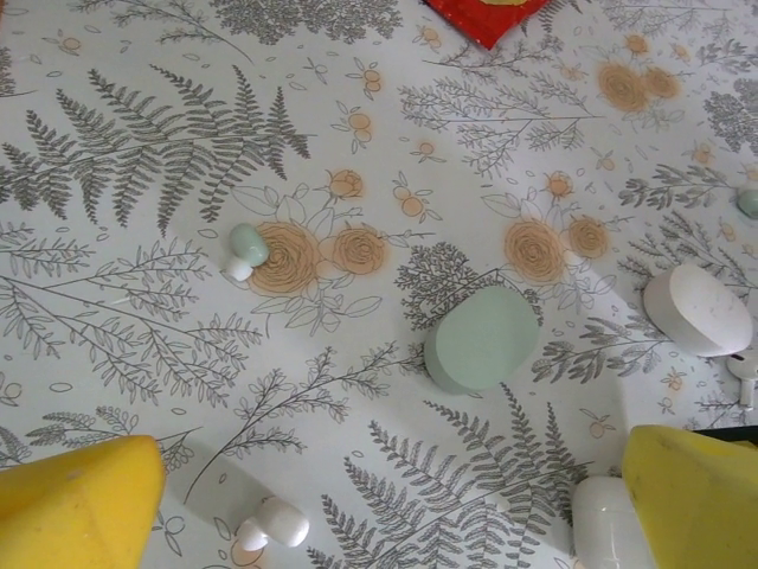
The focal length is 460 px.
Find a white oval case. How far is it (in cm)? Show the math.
Position in the image: (697, 308)
Endpoints: (674, 341), (724, 285)
Apparent size = √((724 − 674)² + (341 − 285)²) = 75 px
Real size ≈ 4.3 cm
Distance = focal length × real size ÷ apparent size = 460 × 4.3 ÷ 75 = 26.4 cm
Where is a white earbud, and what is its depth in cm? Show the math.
Position in the image: (272, 522)
Endpoints: (254, 513), (289, 547)
Apparent size = √((289 − 254)² + (547 − 513)²) = 49 px
Real size ≈ 1.9 cm
Distance = focal length × real size ÷ apparent size = 460 × 1.9 ÷ 49 = 17.8 cm
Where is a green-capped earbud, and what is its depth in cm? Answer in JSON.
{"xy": [246, 251], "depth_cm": 21.6}
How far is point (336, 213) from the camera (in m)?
0.248
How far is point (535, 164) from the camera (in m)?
0.297
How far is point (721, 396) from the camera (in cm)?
27.2
